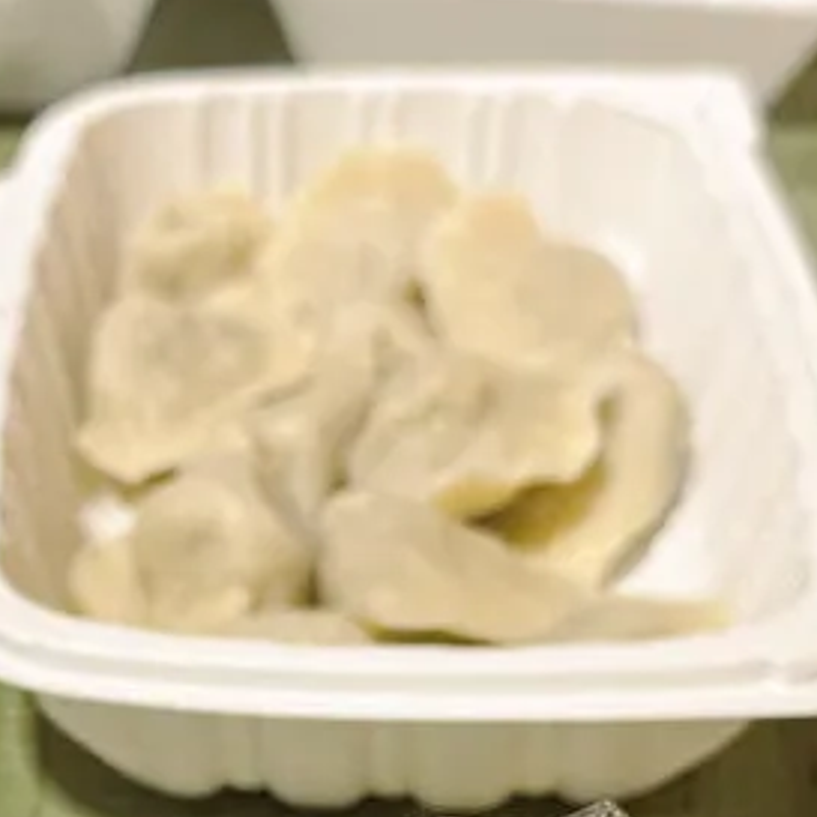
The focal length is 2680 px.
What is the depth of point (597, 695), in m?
0.48
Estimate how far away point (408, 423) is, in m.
0.58
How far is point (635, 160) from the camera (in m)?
0.64
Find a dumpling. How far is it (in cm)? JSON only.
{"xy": [480, 429], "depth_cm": 57.8}
